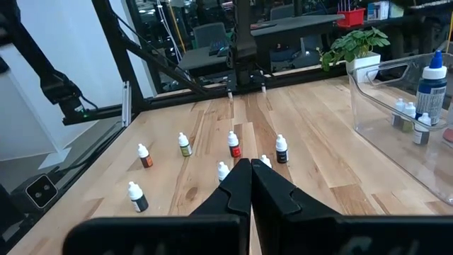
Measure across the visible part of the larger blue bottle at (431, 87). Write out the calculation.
True span ≈ 9.4 cm
Edge pixels: (426, 111), (440, 51)
Apparent span = √((440 − 426)² + (111 − 51)²) = 62 px
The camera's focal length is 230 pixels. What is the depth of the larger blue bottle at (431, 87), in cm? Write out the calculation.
Distance = focal length × true span ÷ apparent span = 230 × 9.4 ÷ 62 = 34.9 cm
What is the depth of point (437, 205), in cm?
25.8
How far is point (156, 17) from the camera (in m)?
3.243
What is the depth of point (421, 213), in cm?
25.4
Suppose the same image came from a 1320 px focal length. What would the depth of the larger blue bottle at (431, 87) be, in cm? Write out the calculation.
Distance = focal length × true span ÷ apparent span = 1320 × 9.4 ÷ 62 = 200.1 cm
